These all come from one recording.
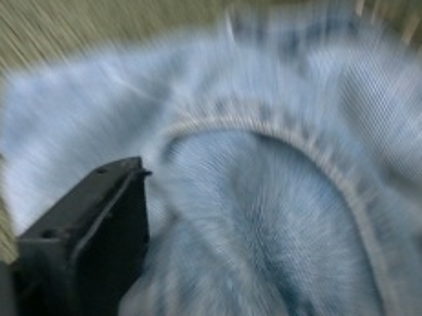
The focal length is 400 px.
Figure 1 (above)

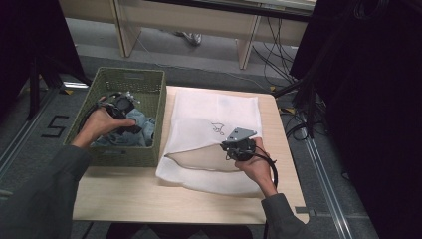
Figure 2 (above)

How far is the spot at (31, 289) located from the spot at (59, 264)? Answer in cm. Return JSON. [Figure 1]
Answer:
{"result_cm": 0.6}
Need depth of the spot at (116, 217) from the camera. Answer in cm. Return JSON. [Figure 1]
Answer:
{"result_cm": 8.2}
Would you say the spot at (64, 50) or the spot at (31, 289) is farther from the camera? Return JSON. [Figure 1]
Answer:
{"result": "spot at (64, 50)"}
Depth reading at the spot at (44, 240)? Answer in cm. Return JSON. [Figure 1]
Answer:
{"result_cm": 6.7}
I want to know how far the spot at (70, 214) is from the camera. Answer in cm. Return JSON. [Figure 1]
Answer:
{"result_cm": 7.5}
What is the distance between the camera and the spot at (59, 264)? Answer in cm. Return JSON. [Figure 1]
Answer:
{"result_cm": 6.7}
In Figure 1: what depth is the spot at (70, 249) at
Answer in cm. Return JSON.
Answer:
{"result_cm": 6.8}
